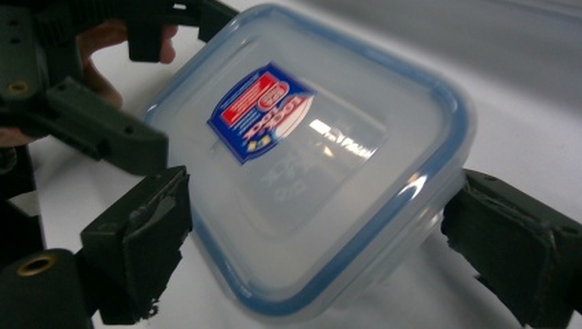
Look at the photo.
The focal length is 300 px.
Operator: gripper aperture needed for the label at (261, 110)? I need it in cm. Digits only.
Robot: 3.5
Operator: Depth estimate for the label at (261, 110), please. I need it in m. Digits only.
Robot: 0.110
